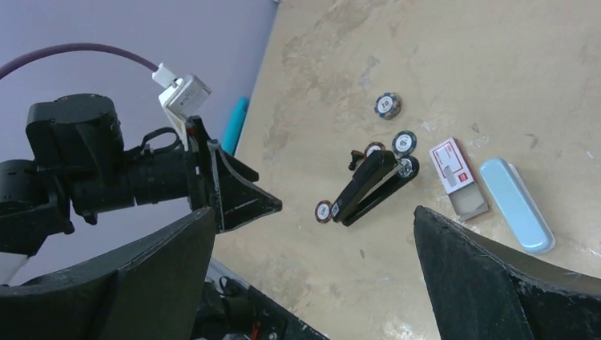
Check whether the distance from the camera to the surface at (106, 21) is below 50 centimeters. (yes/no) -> no
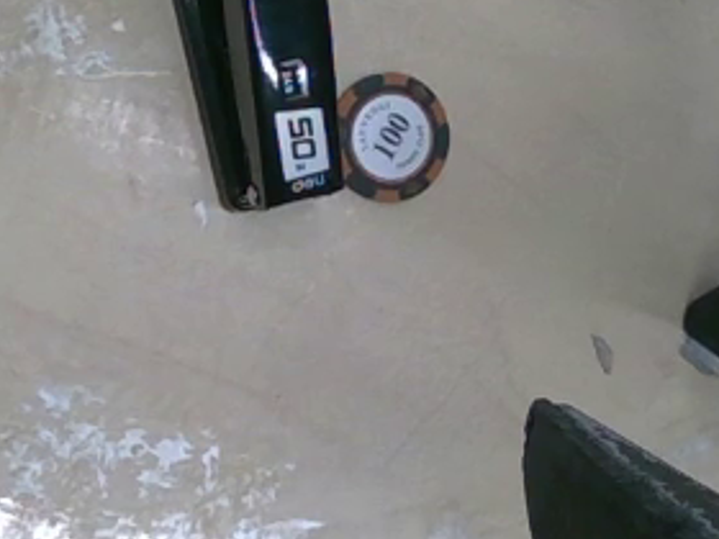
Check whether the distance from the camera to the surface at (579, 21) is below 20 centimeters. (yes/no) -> no
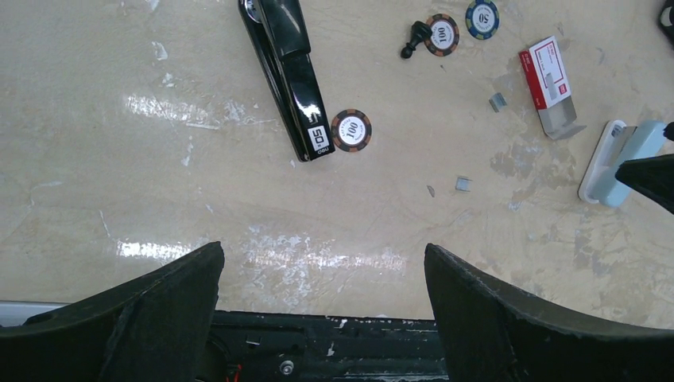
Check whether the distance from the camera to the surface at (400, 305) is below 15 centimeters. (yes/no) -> no
